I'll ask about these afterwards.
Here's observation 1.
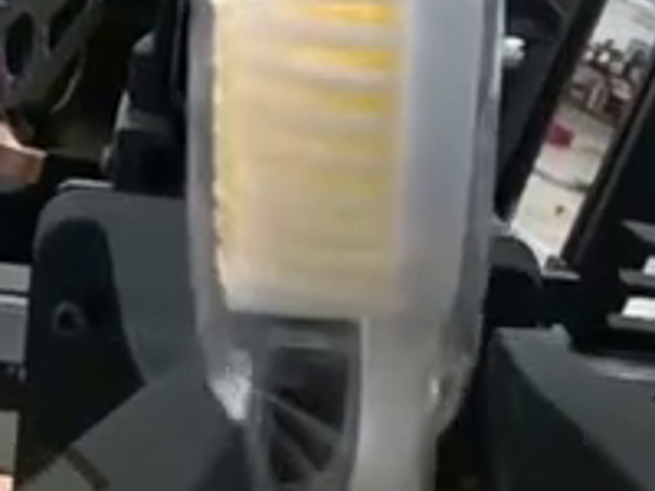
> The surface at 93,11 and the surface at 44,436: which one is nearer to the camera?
the surface at 44,436
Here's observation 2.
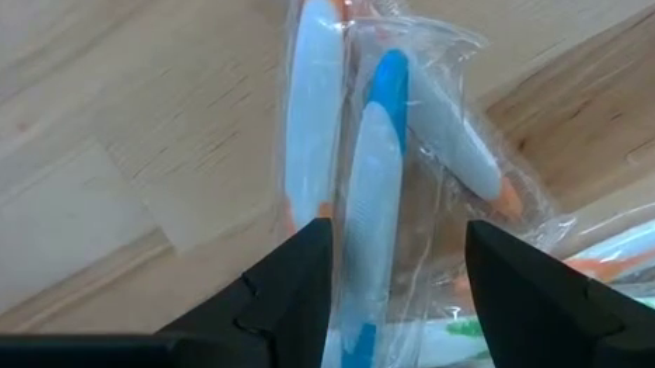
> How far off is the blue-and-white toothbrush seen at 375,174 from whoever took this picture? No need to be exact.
4 inches
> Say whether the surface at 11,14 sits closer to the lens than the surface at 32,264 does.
yes
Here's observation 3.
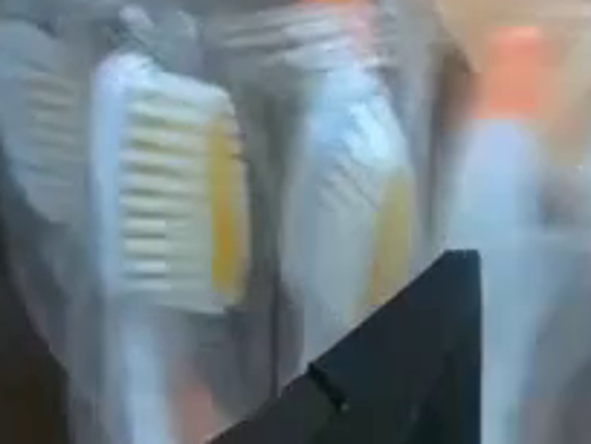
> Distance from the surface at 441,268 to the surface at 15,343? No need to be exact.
4 inches
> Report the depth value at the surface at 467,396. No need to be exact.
4 inches
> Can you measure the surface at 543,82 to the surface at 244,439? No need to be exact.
7 inches
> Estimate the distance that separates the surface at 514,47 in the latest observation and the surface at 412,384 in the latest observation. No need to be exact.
7 inches
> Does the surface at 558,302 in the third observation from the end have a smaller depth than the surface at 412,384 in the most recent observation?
no
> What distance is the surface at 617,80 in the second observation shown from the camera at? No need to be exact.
5 inches
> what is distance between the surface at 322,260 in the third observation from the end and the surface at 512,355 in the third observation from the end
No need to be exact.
1 inch
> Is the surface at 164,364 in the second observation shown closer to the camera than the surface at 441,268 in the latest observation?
yes
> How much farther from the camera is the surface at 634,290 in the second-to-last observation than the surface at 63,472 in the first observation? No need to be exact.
2 inches
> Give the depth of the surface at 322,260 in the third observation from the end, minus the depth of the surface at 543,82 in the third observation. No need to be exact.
-6 inches
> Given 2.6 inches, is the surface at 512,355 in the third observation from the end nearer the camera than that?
no
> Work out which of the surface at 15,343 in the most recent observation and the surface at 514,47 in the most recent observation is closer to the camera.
the surface at 15,343 in the most recent observation
